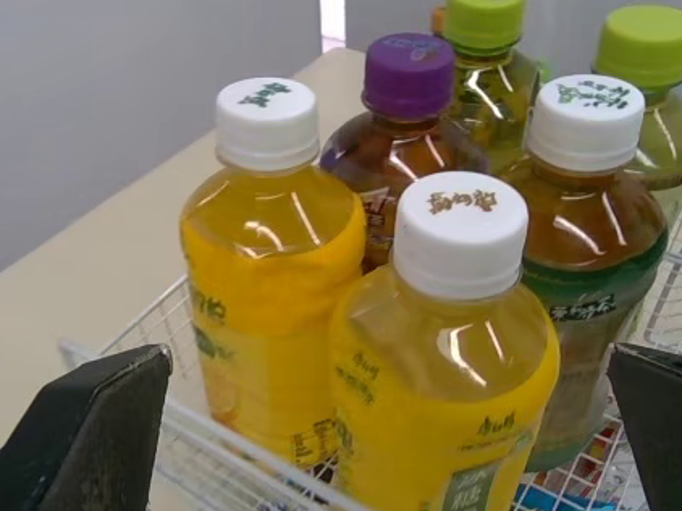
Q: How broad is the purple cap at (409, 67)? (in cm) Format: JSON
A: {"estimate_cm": 3.0}
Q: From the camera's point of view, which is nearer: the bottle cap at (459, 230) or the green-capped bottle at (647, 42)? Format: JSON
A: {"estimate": "bottle cap"}
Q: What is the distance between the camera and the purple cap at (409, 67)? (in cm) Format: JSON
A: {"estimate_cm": 21.0}
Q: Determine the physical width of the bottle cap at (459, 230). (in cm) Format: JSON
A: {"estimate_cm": 3.1}
